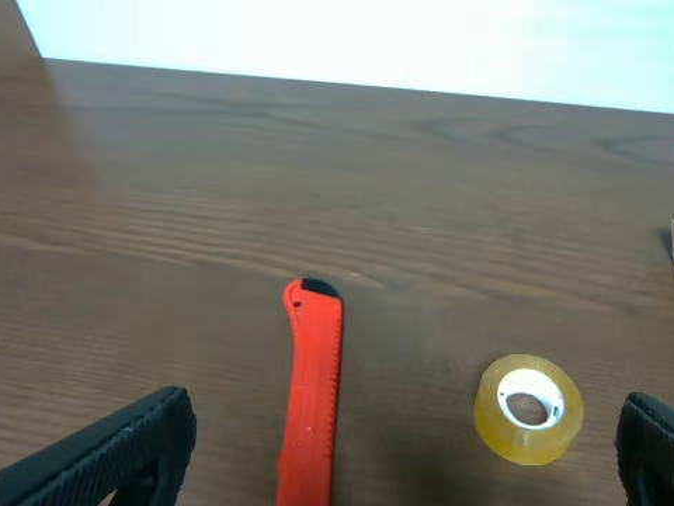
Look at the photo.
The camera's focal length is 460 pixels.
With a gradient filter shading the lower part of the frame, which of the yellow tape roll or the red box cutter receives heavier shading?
The yellow tape roll
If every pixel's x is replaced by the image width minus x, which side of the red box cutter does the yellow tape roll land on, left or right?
Left
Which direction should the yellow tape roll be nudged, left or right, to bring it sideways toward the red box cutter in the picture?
Left
